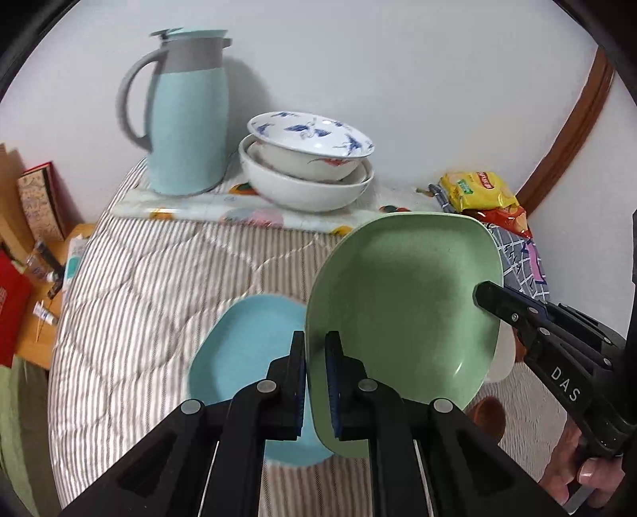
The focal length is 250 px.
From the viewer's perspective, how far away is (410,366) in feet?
0.50

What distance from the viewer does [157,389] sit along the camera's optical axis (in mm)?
177

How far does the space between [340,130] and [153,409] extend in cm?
45.2

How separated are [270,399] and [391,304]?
9.9 centimetres

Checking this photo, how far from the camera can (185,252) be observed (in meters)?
0.26

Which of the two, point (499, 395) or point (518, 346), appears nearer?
point (499, 395)

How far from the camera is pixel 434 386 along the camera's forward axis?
0.497 feet

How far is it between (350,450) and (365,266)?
0.358 feet

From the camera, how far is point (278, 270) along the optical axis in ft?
0.93

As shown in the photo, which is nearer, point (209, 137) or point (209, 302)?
point (209, 302)

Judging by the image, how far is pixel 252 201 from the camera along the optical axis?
0.32 m

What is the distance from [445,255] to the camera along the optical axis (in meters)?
0.14

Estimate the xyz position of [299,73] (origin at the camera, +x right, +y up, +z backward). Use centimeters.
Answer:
(-2.4, 32.1, -28.8)

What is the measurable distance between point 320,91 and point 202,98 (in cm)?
20.2

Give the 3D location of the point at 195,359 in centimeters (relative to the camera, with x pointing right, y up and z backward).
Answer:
(-10.0, -6.9, -17.8)

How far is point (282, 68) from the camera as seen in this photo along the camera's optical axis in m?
0.28

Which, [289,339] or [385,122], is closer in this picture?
[289,339]

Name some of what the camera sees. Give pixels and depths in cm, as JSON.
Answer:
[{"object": "light blue jug", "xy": [187, 119], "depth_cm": 21.8}, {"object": "light blue plate", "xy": [247, 350], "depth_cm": 21.0}]
